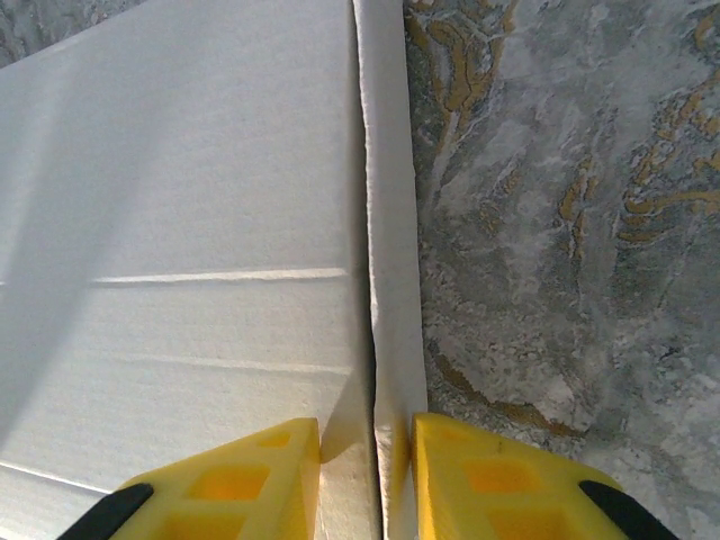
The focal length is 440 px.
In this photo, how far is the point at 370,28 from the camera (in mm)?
104

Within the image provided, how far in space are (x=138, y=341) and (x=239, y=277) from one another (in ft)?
0.172

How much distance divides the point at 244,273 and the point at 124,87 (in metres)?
0.077

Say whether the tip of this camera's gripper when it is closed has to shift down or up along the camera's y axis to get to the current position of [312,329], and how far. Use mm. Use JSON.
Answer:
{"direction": "up", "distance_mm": 19}

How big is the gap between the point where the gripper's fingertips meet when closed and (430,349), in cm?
3.0

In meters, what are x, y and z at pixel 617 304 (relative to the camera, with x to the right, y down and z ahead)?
(0.055, 0.007, 0.093)

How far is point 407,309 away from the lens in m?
0.112

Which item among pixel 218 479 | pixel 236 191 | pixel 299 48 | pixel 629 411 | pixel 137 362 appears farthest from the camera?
pixel 137 362

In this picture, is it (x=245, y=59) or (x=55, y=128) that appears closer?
(x=245, y=59)

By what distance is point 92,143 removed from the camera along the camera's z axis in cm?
15.6

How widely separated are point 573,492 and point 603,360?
0.142ft

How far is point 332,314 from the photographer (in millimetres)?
124

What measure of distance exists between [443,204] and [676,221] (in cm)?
4.8

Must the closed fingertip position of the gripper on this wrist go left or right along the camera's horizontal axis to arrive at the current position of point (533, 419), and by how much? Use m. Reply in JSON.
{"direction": "right", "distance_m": 0.040}

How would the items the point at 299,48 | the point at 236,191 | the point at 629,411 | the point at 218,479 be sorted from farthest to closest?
the point at 236,191 → the point at 299,48 → the point at 629,411 → the point at 218,479

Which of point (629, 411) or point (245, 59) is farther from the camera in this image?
point (245, 59)

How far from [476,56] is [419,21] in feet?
0.058

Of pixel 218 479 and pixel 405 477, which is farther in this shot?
pixel 405 477

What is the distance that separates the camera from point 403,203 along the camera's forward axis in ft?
0.363

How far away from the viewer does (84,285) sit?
6.81 inches

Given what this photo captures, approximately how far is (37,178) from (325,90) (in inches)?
5.30

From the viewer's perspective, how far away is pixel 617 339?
9.4 cm

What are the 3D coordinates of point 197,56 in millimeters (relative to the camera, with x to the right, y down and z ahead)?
(-50, -66, 134)

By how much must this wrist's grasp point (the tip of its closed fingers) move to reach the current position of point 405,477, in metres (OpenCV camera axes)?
(0.009, 0.011, 0.005)

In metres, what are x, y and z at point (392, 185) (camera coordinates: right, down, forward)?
(0.008, -0.022, 0.112)

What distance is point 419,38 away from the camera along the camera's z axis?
4.24 inches

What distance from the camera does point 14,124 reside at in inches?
6.89
